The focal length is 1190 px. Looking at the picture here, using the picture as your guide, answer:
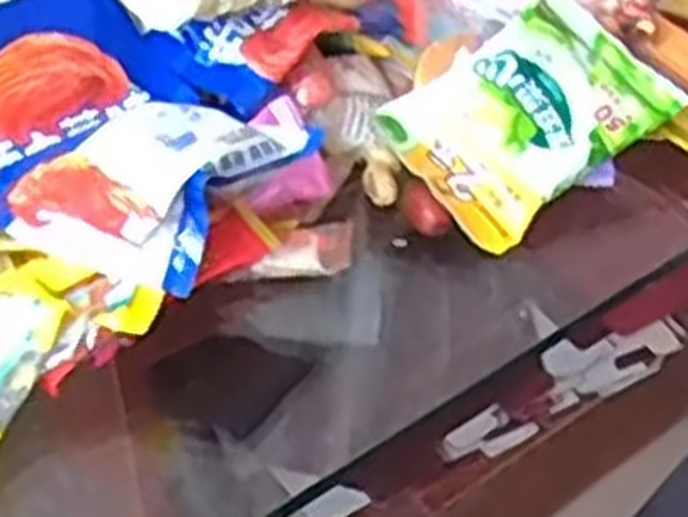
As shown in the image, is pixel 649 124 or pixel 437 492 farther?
pixel 437 492

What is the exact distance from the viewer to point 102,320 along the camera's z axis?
439 mm

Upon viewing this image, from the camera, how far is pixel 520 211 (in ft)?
1.728

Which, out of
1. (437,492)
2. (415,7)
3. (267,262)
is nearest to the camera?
(267,262)

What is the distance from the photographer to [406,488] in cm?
86.0

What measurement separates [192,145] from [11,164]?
80mm

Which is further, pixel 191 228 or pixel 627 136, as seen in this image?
pixel 627 136

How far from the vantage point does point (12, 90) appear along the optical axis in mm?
501

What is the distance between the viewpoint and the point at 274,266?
1.629 ft

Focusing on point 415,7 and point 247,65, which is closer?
point 247,65

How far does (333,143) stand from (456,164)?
59 millimetres

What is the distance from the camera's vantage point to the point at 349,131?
1.820 feet

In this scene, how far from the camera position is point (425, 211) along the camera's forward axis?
1.706ft

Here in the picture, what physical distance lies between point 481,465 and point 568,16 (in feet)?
1.390

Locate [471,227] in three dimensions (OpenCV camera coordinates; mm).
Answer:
(56, -14, 519)

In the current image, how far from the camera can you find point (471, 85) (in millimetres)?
539

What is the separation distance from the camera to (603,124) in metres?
0.541

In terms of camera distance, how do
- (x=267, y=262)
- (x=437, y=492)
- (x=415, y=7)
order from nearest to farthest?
(x=267, y=262)
(x=415, y=7)
(x=437, y=492)

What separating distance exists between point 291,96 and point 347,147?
1.53 inches

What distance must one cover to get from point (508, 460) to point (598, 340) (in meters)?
0.124

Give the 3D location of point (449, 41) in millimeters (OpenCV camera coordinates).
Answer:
(52, -108, 588)

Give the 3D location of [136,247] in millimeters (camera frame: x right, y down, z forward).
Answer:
(-76, -4, 443)

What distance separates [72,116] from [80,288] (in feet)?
0.271
